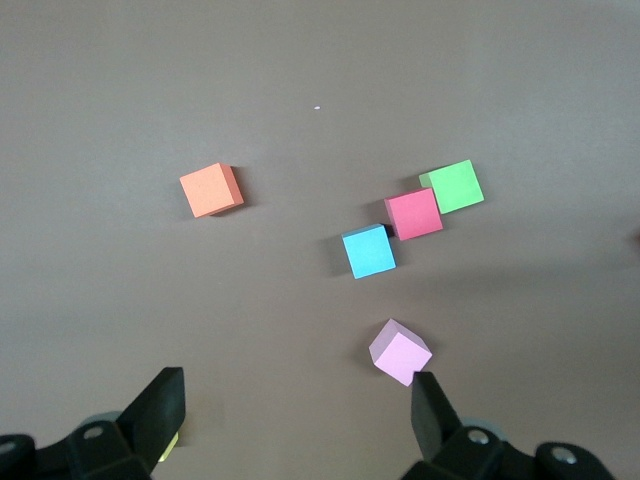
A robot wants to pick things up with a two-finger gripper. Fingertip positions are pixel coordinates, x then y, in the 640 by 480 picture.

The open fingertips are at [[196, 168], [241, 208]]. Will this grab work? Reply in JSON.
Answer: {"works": true}

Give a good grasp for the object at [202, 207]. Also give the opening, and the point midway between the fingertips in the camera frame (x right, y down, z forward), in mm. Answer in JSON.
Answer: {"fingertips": [[208, 220], [218, 159]], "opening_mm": 90, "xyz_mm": [-160, -78, 564]}

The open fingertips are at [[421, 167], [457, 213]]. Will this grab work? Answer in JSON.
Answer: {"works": true}

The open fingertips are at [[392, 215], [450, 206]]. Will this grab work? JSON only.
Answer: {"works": false, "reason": "too_narrow"}

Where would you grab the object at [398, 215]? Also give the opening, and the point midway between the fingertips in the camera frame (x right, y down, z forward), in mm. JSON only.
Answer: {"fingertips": [[416, 172], [445, 225]], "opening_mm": 88, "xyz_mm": [155, -65, 559]}

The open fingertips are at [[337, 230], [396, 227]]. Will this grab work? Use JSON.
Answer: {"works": false, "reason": "blocked"}

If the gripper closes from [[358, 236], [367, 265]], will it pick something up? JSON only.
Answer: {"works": false, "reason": "too_narrow"}

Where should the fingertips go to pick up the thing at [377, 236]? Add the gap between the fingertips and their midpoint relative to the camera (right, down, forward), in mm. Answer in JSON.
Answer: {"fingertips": [[336, 241], [396, 256]], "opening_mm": 90, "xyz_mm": [64, 7, 568]}

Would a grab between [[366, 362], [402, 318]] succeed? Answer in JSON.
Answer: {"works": true}

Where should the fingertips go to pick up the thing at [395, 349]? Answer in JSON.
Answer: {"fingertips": [[375, 332], [420, 367]]}

